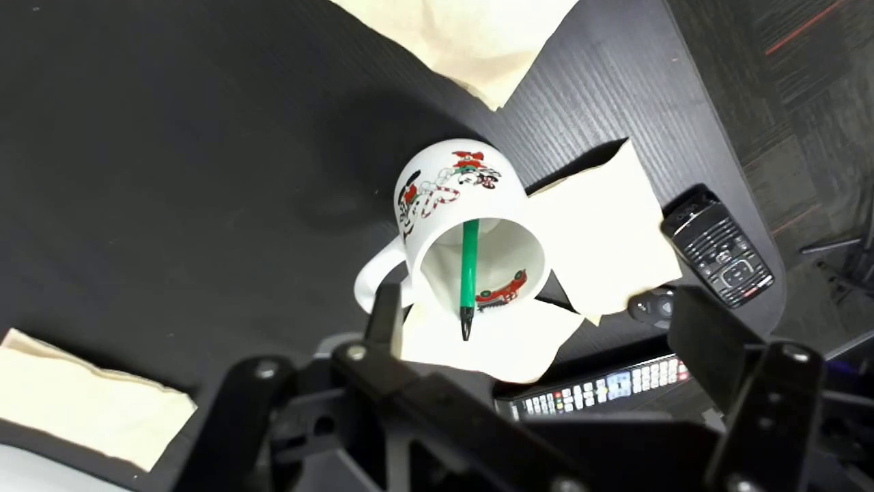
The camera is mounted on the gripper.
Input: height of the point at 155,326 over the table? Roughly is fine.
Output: 0.00 metres
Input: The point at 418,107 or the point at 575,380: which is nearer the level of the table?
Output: the point at 418,107
